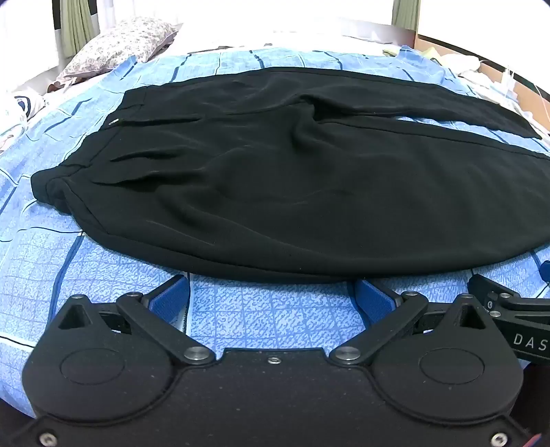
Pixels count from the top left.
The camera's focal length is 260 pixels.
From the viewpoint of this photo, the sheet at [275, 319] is 5.4 inches away.
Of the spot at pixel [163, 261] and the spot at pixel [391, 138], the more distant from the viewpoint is the spot at pixel [391, 138].
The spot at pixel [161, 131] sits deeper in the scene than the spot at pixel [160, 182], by 2.6 inches.
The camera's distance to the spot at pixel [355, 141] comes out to 10.0 inches.
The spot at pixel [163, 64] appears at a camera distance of 24.2 inches.
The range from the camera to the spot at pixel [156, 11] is 44.3 inches.
